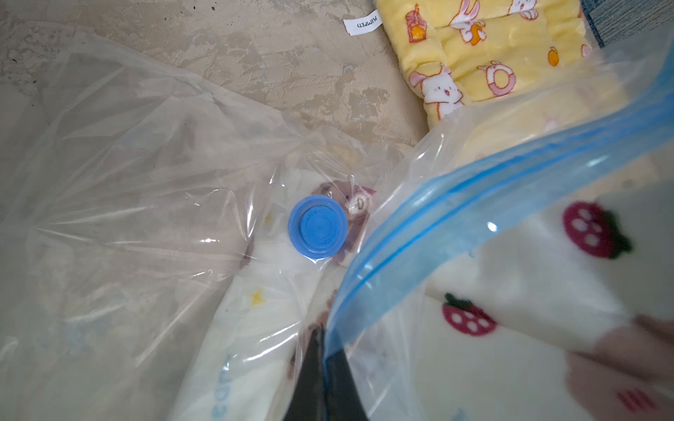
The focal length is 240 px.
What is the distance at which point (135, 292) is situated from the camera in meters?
0.218

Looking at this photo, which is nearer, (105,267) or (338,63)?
(105,267)

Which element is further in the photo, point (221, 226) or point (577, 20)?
point (577, 20)

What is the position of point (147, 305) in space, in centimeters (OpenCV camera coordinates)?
(-16.8, 8.7, 21.8)

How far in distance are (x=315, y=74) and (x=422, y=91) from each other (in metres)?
0.137

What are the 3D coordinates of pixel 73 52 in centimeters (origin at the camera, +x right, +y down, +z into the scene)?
(-26.6, -14.9, 24.4)

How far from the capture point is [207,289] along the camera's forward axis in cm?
23.0

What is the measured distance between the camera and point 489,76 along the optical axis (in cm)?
32.6

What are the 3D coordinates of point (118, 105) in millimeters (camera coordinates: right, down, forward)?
(-218, -97, 244)

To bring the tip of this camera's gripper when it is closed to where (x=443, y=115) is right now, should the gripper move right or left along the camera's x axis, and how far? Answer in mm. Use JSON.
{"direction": "right", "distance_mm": 138}

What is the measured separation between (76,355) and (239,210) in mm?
176

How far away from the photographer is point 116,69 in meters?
0.249

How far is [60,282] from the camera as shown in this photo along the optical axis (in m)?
0.208

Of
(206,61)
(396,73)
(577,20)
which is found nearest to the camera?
(206,61)

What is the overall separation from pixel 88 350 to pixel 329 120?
31.1 cm

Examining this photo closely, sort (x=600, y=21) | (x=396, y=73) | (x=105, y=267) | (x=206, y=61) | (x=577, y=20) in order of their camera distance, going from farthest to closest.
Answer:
(x=600, y=21)
(x=577, y=20)
(x=396, y=73)
(x=206, y=61)
(x=105, y=267)

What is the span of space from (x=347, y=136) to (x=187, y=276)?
0.222m

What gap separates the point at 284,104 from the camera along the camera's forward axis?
11.02 inches

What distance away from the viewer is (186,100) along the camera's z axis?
0.258 m

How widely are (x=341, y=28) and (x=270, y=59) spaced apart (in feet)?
0.350

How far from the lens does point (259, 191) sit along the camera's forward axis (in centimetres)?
25.7

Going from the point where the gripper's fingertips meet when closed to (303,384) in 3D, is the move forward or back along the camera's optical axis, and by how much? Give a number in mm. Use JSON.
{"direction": "back", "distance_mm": 29}

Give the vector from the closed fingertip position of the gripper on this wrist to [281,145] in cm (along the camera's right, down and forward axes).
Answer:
(-5.5, -11.6, 17.6)

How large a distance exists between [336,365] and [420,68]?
322mm

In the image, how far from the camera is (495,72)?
1.080 ft

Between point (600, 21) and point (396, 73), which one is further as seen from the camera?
point (600, 21)

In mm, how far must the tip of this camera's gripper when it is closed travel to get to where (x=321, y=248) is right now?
132
